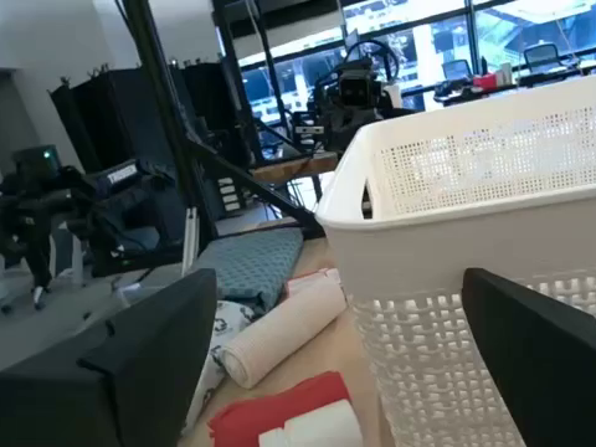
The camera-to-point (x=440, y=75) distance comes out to 2.99 m.
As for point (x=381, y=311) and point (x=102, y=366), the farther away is point (x=381, y=311).
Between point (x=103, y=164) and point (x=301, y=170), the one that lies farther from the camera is point (x=103, y=164).
